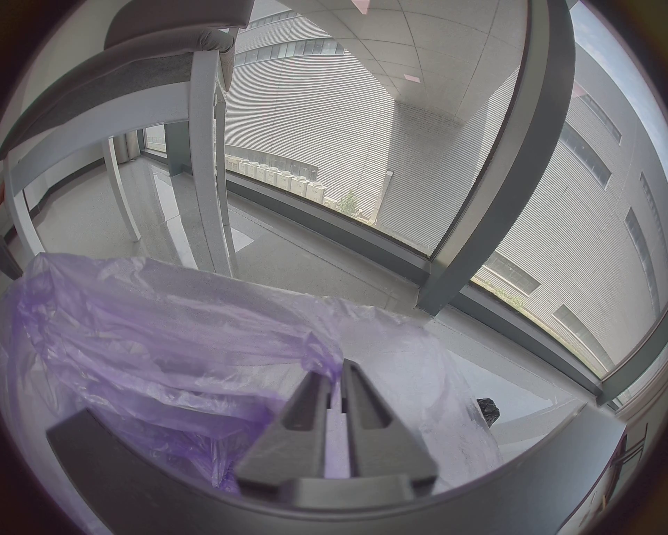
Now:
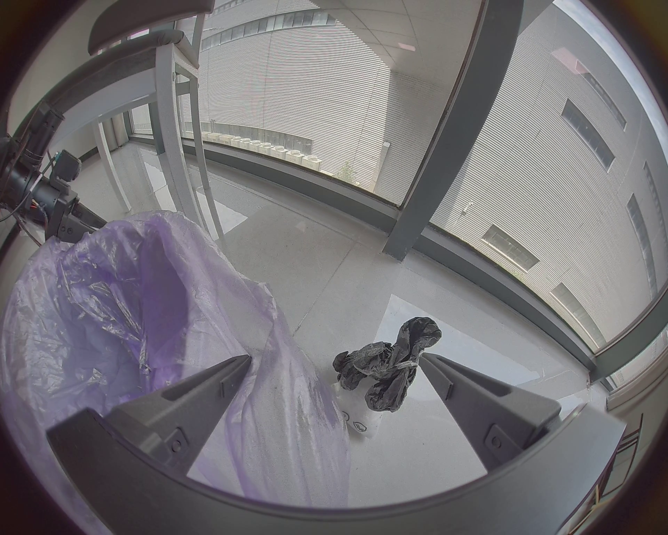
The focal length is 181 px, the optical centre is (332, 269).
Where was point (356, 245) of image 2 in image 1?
[392, 301]
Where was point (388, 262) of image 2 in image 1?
[424, 317]
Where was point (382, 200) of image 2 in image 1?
[411, 249]
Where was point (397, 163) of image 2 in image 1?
[431, 213]
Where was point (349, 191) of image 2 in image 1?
[379, 238]
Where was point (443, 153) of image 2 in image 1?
[493, 220]
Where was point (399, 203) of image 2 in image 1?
[429, 253]
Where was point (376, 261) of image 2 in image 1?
[411, 318]
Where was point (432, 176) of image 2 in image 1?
[479, 240]
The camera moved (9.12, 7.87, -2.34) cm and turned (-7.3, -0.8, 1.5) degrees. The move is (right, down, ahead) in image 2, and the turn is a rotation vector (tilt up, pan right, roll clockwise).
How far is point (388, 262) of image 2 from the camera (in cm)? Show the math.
Same point in image 1: (424, 317)
Lens distortion: too large to triangulate
Depth ≈ 45.0 cm
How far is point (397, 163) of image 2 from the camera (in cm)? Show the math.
Same point in image 1: (431, 213)
Lens distortion: too large to triangulate
Depth ≈ 44.4 cm
